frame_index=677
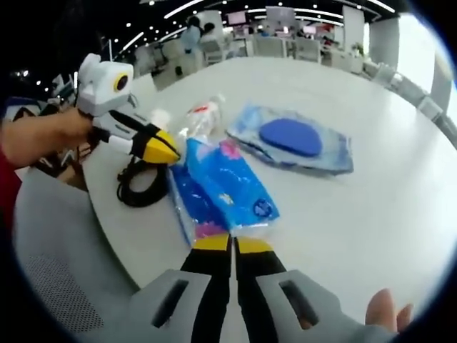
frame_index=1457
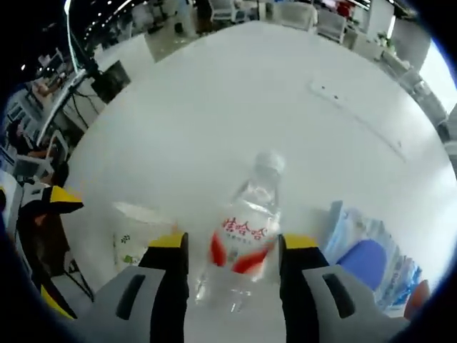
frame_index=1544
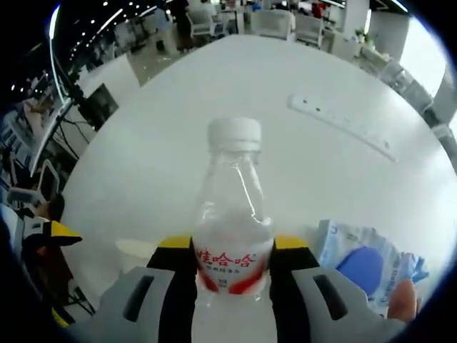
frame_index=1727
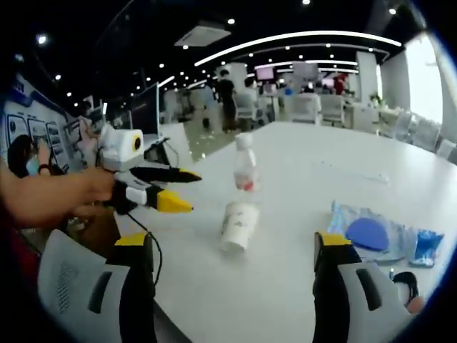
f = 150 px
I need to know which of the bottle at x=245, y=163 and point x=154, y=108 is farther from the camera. Point x=154, y=108
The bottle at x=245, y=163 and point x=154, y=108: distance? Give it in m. ~0.492 meters
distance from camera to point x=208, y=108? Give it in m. ~4.136 meters
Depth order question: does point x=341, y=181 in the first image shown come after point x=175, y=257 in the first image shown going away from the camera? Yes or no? Yes
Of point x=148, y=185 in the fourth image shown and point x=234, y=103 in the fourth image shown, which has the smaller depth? Point x=148, y=185 in the fourth image shown
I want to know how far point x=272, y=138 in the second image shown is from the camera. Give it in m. ~0.202 meters
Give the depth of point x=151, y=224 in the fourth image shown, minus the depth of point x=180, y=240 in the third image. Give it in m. 0.255 meters
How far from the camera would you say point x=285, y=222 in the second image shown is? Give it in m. ~0.156 meters
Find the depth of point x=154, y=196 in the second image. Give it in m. ~0.182 meters
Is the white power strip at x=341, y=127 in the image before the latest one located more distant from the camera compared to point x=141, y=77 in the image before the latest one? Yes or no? No
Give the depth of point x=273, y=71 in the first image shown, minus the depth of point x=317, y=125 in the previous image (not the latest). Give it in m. 0.323 meters
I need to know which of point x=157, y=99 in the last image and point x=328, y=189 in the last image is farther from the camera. Point x=157, y=99 in the last image
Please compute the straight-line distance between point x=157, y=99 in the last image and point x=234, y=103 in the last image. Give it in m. ~2.626 meters
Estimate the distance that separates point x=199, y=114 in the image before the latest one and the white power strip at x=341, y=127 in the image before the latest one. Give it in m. ~0.286 meters
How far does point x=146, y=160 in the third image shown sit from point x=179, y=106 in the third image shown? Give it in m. ~0.139 meters
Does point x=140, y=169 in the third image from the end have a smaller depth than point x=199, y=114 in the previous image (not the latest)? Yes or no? Yes
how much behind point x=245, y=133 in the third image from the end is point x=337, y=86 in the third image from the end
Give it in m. ~0.040 meters
